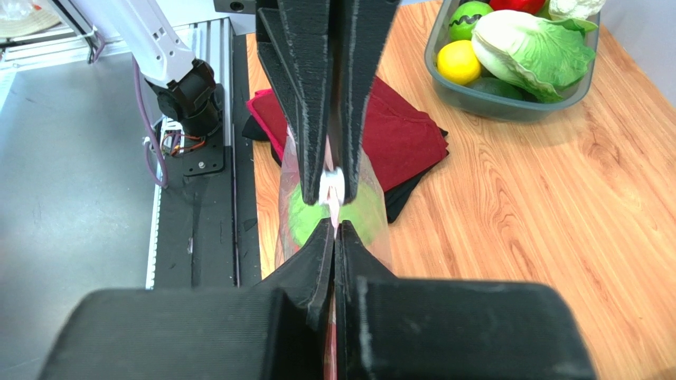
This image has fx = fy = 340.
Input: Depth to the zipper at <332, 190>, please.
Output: 13.5 cm.
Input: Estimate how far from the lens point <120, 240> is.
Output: 52.5 cm.
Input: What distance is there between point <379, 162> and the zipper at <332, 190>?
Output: 39.1 cm.
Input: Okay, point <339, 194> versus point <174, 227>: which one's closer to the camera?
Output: Point <339, 194>.
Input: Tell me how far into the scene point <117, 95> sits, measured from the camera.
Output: 67.6 cm.
